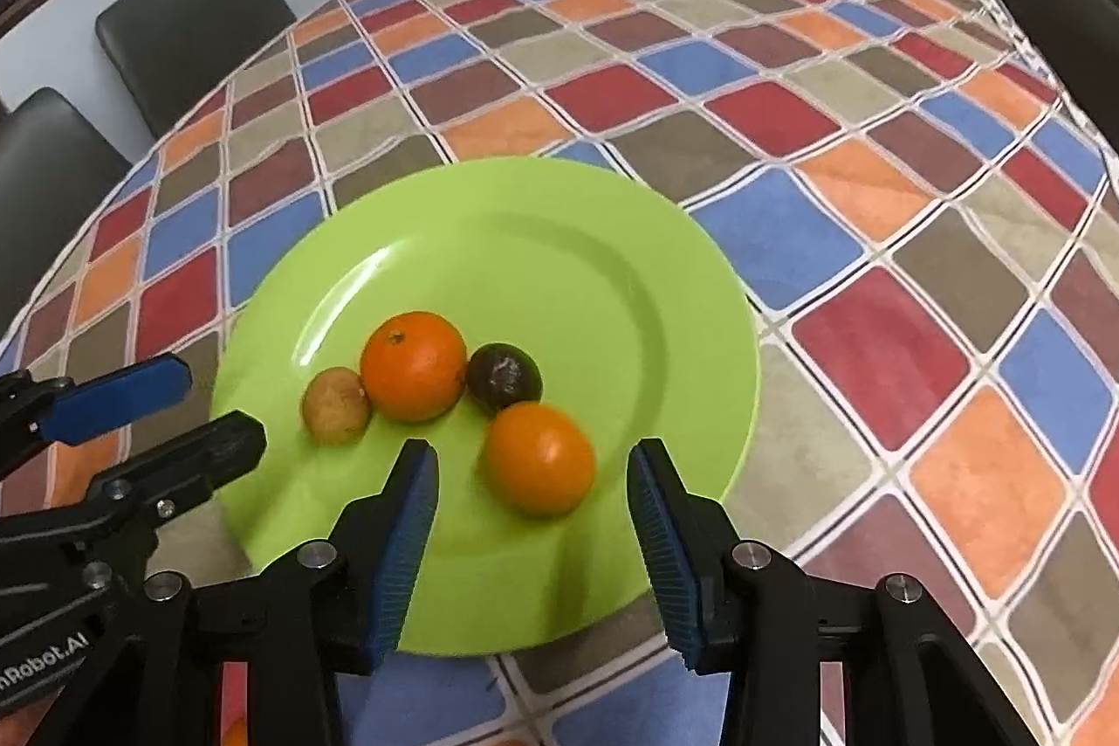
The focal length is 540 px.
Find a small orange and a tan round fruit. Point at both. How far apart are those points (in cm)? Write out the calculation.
Small orange: at (415, 354), depth ≈ 18.3 cm
Tan round fruit: at (332, 405), depth ≈ 18.0 cm
Gap across the image ≈ 3.6 cm
Depth gap = 18.3 - 18.0 = 0.3 cm
Distance = sqrt(gap across the image^2 + depth gap^2) = sqrt(3.6^2 + 0.3^2) = 3.6 cm
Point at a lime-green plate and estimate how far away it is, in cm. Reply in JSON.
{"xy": [560, 259], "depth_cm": 23.5}
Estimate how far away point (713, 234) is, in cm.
24.1
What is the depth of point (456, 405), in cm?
20.0
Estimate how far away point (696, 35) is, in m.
0.370
